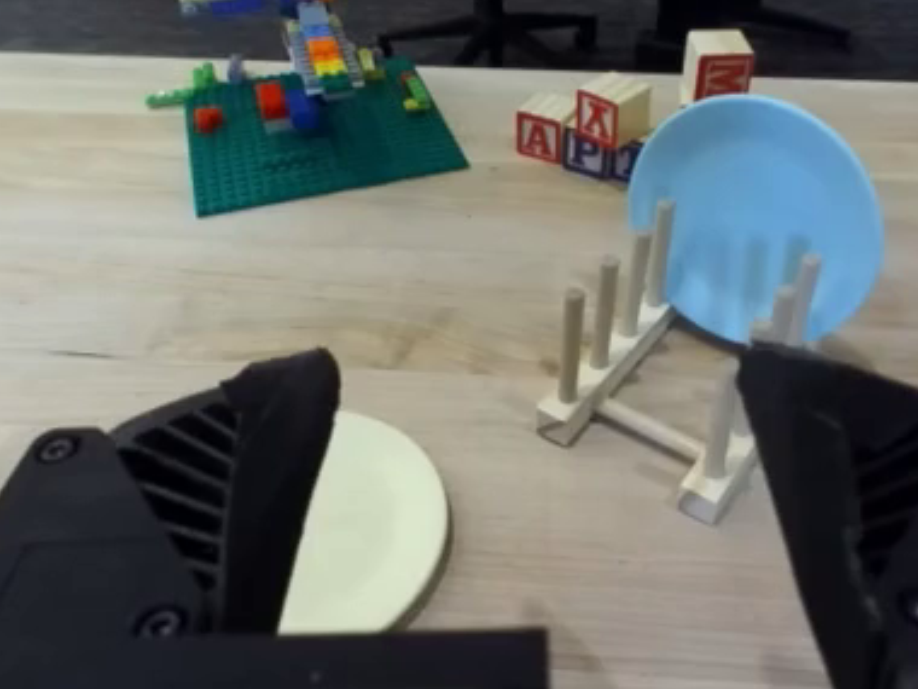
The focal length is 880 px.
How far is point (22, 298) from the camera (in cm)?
44.6
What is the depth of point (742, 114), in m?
0.359
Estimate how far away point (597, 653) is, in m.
0.301
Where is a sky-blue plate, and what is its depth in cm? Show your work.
Position in the image: (754, 168)
Endpoints: (696, 104), (821, 334)
Span in pixels = √((821 − 696)² + (334 − 104)²) = 262 px
Actual span ≈ 11.2 cm
Depth = focal length × actual span / span in pixels = 880 × 11.2 / 262 = 37.6 cm
